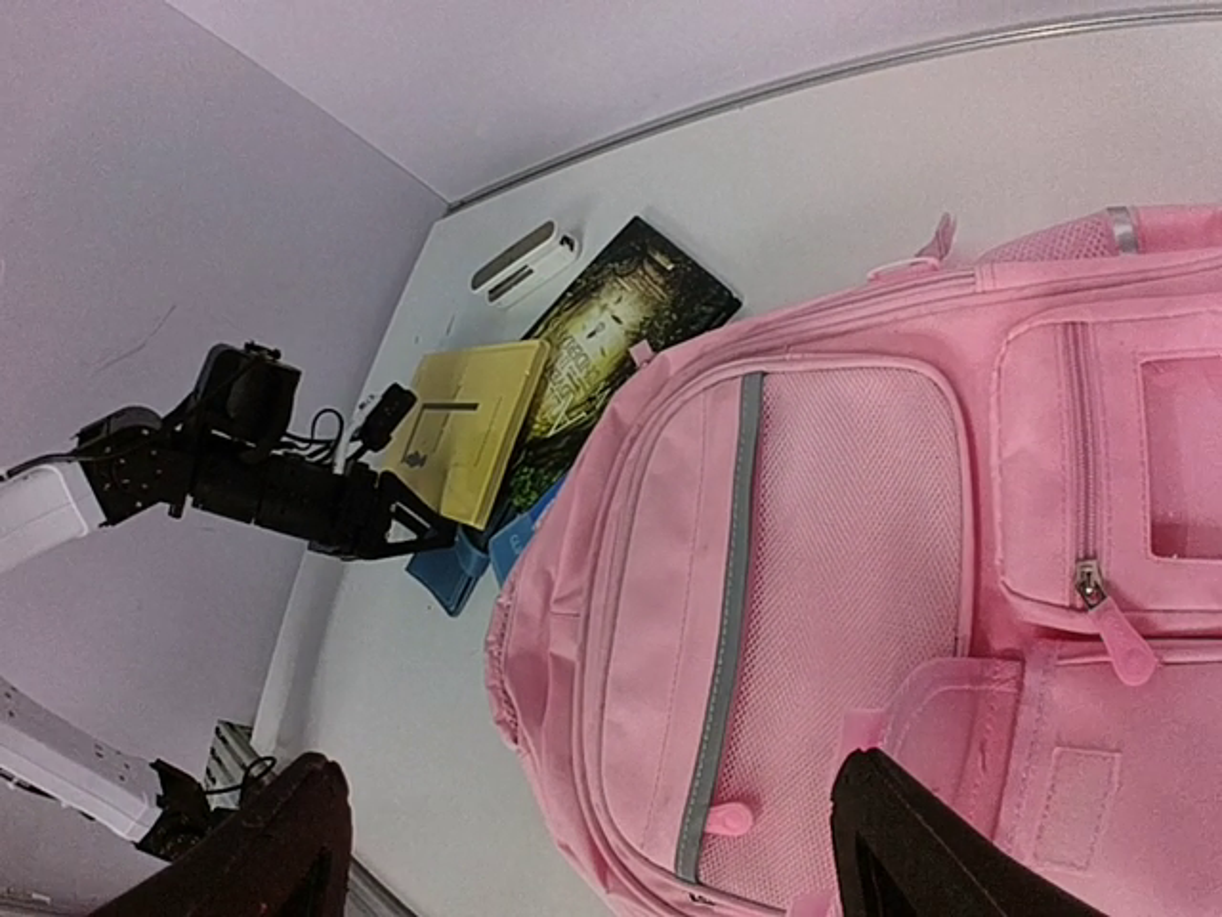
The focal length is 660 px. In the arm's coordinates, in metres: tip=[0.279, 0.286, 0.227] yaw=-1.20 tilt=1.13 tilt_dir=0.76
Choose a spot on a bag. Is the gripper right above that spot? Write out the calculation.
Bag: at (902, 514)
Where the gripper would land: (921, 773)
Error right in the picture ≈ 0.026 m, ignoring height (the point only appears left of the landing spot because of the viewpoint)
Error up in the picture ≈ 0.090 m
Picture right, in the arm's axes = (cos(yaw), sin(yaw)) = (cos(-1.20), sin(-1.20)) = (0.362, -0.932)
Picture up, in the arm's axes = (-sin(yaw), cos(yaw)) = (0.932, 0.362)
Move = error right × picture right + error up × picture up = 0.026 × (0.362, -0.932) + 0.090 × (0.932, 0.362) = (0.093, 0.008) m
Goal = tip + move = (0.279, 0.286) + (0.093, 0.008) = (0.372, 0.294) m
Length of the move = √(0.093² + 0.008²) = 0.093 m
Lined up (within 0.02 m)? 0.093 ≥ 0.02, so no
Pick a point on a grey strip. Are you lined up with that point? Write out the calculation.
Grey strip: at (753, 383)
Where the gripper would land: (921, 773)
Error right in the picture ≈ -0.018 m
Error up in the picture ≈ 0.158 m
Picture right, in the arm's axes = (cos(yaw), sin(yaw)) = (cos(-1.20), sin(-1.20)) = (0.362, -0.932)
Picture up, in the arm's axes = (-sin(yaw), cos(yaw)) = (0.932, 0.362)
Move = error right × picture right + error up × picture up = -0.018 × (0.362, -0.932) + 0.158 × (0.932, 0.362) = (0.141, 0.074) m
Goal = tip + move = (0.279, 0.286) + (0.141, 0.074) = (0.420, 0.360) m
Length of the move = √(0.141² + 0.074²) = 0.159 m
Lined up (within 0.02 m)? 0.159 ≥ 0.02, so no
